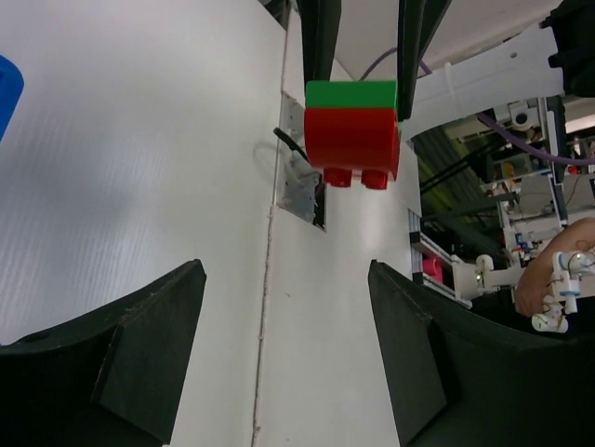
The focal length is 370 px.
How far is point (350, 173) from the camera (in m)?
0.14
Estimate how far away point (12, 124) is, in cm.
28.3
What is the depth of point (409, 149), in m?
1.07
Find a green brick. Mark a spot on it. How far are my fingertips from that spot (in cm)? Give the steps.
Where the fingertips would meet: pixel (284, 269), depth ≈ 14.9 cm
Green brick: pixel (323, 93), depth ≈ 12.7 cm
Forward = object depth − fingertip depth = 12.7 − 14.9 = -2.2 cm
Right of the fingertips ≈ 1.4 cm
Down from the fingertips ≈ -6.4 cm
Straight-line distance = √(forward² + right² + down²) = √((-2.2)² + 1.4² + (-6.4)²) = 6.9 cm
